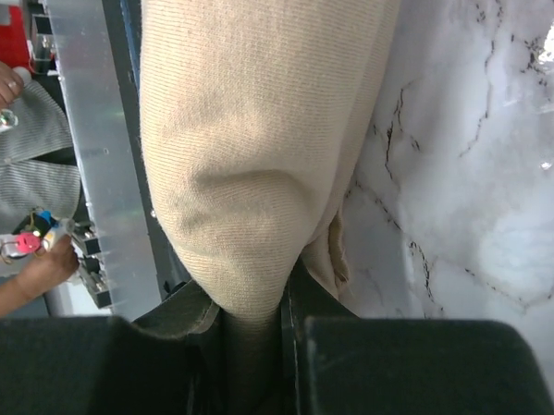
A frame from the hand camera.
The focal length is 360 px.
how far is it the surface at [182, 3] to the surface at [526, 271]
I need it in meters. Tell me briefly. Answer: The surface at [182, 3] and the surface at [526, 271] sit about 0.107 meters from each other.
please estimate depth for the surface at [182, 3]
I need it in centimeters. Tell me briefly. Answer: The z-distance from the camera to the surface at [182, 3] is 8.0 centimeters.
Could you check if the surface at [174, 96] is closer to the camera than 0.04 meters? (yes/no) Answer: No.
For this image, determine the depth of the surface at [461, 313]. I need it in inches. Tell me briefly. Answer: The surface at [461, 313] has a depth from the camera of 4.4 inches.
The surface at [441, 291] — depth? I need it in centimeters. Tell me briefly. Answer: Looking through the camera, the surface at [441, 291] is about 11.5 centimeters away.
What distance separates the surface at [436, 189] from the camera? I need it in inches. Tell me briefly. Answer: Relative to the camera, the surface at [436, 189] sits at a depth of 4.3 inches.
